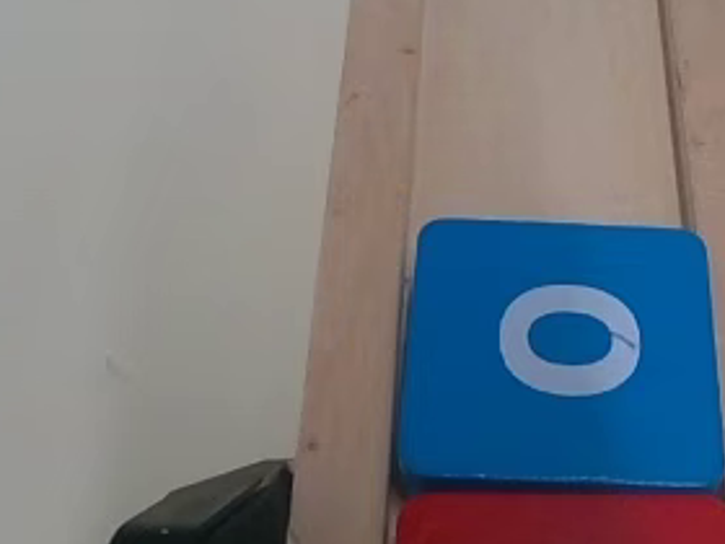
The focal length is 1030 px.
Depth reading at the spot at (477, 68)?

Roughly 13 centimeters.

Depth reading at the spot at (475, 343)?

Roughly 10 centimeters.

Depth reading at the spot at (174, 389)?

Roughly 12 centimeters.

